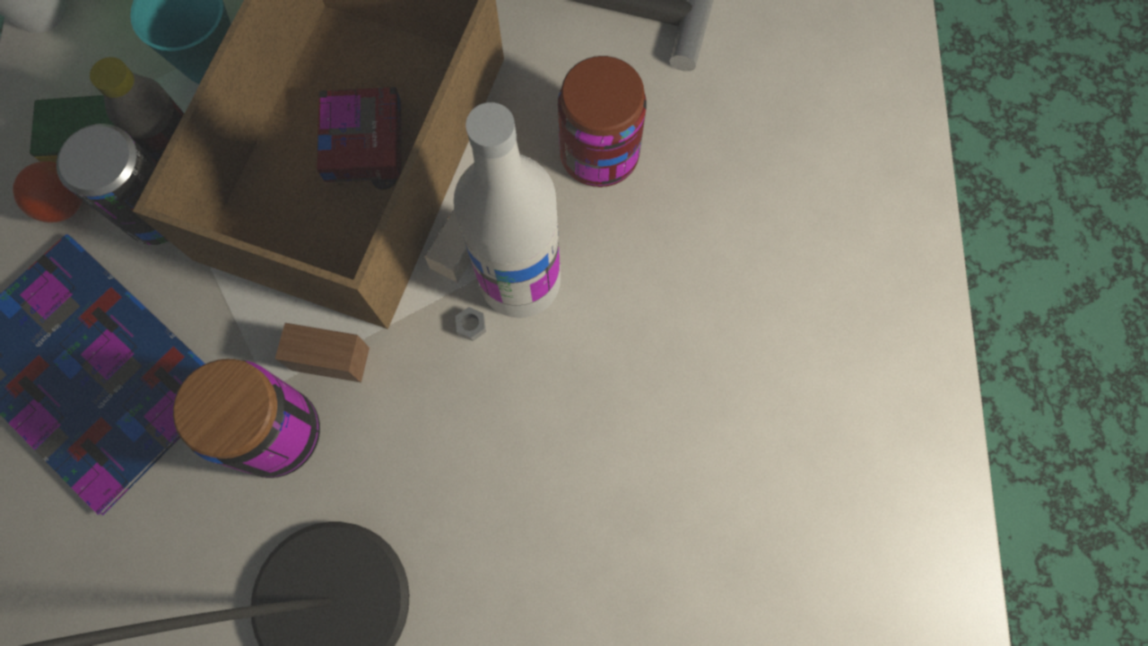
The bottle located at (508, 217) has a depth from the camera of 0.638 meters.
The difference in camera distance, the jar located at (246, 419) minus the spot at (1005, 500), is -0.930 meters.
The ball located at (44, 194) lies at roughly 0.820 meters from the camera.
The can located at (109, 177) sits 0.747 meters from the camera.
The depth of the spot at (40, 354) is 0.824 meters.
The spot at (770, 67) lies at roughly 0.910 meters from the camera.
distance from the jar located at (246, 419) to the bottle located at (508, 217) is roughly 0.254 meters
